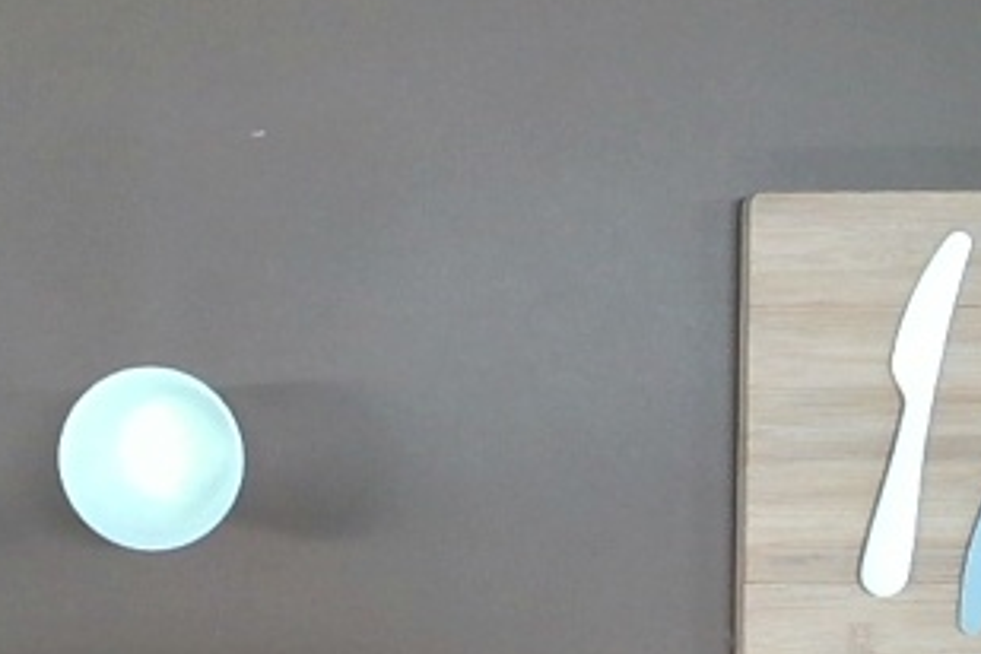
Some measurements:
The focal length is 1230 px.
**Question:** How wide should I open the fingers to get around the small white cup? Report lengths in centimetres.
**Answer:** 7.7cm

